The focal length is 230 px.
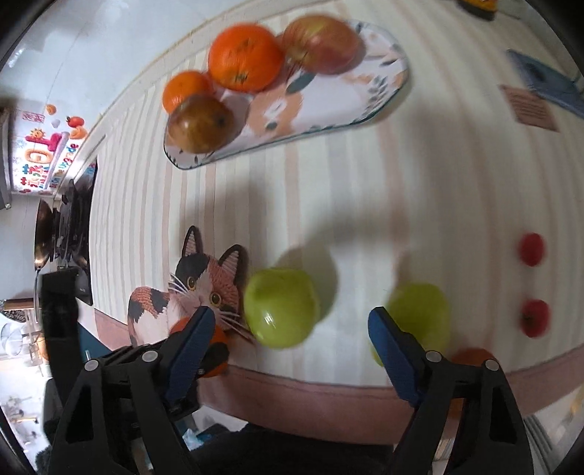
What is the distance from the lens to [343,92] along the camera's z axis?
17.1 centimetres

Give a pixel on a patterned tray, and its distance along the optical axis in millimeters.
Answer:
(351,100), 167 millimeters

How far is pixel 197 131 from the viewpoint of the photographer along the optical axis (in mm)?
177

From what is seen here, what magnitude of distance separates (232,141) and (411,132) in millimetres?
167

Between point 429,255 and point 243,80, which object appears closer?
point 429,255

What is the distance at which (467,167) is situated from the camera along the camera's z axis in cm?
13.5

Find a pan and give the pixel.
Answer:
(45, 237)

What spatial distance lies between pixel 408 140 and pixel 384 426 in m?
0.250

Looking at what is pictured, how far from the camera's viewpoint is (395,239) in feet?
0.515

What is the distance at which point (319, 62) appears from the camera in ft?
0.494

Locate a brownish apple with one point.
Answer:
[200,124]

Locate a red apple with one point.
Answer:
(322,43)

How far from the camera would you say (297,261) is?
0.610ft

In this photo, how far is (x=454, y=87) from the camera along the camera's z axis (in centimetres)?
13.6

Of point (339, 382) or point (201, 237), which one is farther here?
point (201, 237)

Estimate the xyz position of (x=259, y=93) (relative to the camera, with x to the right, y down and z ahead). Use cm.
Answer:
(-3.4, -15.3, 20.7)

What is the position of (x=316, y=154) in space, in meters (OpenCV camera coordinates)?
(0.021, -0.071, 0.185)

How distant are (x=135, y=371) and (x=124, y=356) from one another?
0.445 ft

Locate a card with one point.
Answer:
(529, 107)

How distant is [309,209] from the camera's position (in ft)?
0.607

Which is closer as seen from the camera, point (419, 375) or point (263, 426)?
point (419, 375)

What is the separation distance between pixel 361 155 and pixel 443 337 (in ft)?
0.478
